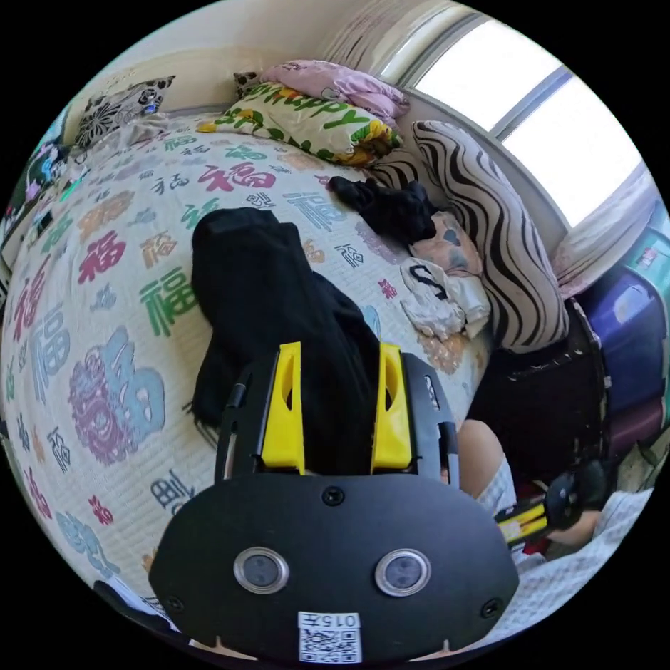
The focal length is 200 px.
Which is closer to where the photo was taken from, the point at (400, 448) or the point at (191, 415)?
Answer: The point at (400, 448).
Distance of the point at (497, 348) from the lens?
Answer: 551 mm.
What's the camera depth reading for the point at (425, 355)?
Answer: 436 mm.
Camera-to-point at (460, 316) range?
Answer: 494 mm.
